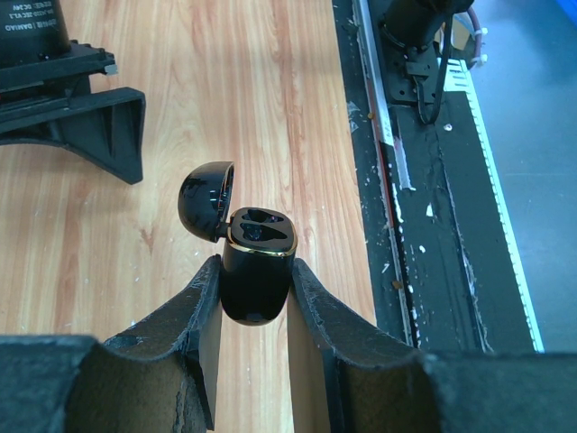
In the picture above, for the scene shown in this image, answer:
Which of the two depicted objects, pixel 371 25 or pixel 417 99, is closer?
pixel 417 99

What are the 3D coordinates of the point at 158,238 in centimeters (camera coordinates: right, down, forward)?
(-11.5, 1.9, 33.5)

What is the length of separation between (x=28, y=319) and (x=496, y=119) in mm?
524

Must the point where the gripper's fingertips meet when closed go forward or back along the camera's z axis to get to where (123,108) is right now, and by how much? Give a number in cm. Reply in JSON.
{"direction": "forward", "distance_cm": 11.8}

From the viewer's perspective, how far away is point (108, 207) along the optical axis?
0.334 metres

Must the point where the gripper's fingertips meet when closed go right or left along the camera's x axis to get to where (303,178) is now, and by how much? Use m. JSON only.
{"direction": "right", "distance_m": 0.026}

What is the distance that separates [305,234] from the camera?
0.371 metres

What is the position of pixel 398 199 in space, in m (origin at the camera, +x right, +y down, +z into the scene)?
(0.112, -0.017, 0.410)

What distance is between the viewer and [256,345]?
1.071 feet

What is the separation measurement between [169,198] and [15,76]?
6.25 inches

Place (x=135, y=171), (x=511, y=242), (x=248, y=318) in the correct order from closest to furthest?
(x=248, y=318) → (x=135, y=171) → (x=511, y=242)

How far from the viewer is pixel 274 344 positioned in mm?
330

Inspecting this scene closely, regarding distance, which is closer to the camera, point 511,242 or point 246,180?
point 246,180

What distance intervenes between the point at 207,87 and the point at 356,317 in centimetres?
35.7

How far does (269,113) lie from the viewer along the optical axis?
406 millimetres

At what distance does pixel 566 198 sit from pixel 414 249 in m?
0.207

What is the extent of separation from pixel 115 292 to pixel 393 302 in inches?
9.97

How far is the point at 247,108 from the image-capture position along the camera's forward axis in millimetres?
402

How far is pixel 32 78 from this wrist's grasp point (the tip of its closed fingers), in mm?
188

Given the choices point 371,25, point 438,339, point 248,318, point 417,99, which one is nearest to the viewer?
point 248,318

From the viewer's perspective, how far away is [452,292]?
1.266 ft

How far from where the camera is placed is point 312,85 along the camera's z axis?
1.418ft

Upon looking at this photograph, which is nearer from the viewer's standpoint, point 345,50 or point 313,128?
point 313,128

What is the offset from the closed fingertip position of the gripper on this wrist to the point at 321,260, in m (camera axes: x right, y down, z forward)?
(0.042, 0.022, 0.217)

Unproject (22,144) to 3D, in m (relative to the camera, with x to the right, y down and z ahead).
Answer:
(-0.239, -0.065, 0.333)

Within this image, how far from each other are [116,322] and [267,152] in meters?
0.208

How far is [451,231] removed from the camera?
0.408 m
